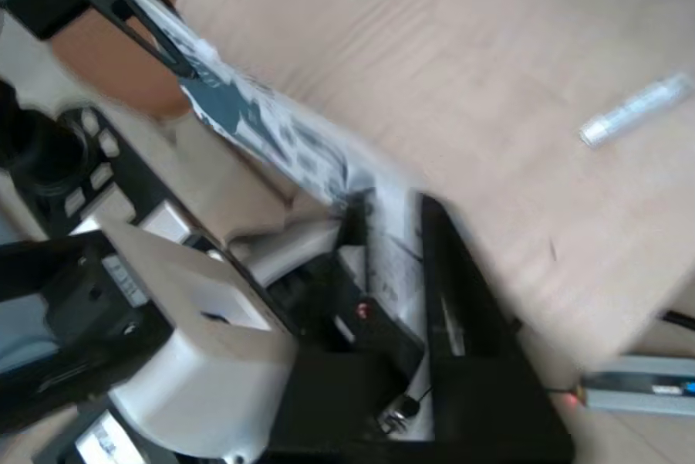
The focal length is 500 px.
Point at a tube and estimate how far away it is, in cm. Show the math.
Location: (633, 110)
Endpoints: (581, 139), (687, 81)
Size in the image = √((687 − 581)² + (139 − 81)²) = 121 px
True size ≈ 8.2 cm
Distance = focal length × true size ÷ size in the image = 500 × 8.2 ÷ 121 = 33.9 cm
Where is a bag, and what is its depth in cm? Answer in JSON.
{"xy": [256, 118], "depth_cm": 26.1}
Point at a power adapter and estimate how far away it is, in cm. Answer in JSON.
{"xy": [650, 396], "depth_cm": 94.4}
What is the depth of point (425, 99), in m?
0.383
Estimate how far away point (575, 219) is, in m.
0.335
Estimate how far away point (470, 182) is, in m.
0.355
